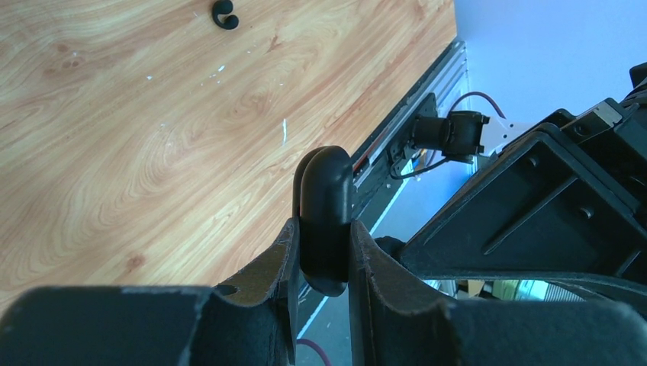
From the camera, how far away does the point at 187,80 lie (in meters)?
0.299

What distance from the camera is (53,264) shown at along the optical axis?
0.812 ft

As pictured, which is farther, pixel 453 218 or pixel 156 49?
pixel 156 49

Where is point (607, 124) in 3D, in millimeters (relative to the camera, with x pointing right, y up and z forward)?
(103, 23, 121)

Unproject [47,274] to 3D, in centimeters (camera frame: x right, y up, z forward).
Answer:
(-21.3, -6.7, 24.6)

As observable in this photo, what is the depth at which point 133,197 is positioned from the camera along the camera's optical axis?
283 millimetres

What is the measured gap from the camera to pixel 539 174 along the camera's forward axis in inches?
5.57

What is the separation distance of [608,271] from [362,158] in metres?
0.424

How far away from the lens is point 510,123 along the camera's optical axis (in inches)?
20.20

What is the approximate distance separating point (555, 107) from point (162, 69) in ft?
2.774

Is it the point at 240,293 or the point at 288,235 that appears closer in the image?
the point at 240,293

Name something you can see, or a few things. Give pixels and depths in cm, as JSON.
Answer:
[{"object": "black rounded charging case", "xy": [326, 206], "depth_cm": 13.2}]

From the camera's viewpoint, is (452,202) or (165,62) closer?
(452,202)

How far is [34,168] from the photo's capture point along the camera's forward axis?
229 mm

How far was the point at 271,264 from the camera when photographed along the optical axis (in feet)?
0.308

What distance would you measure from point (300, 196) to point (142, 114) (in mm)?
212

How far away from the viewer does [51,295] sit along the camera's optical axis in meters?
0.034

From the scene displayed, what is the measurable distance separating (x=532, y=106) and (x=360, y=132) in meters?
0.542
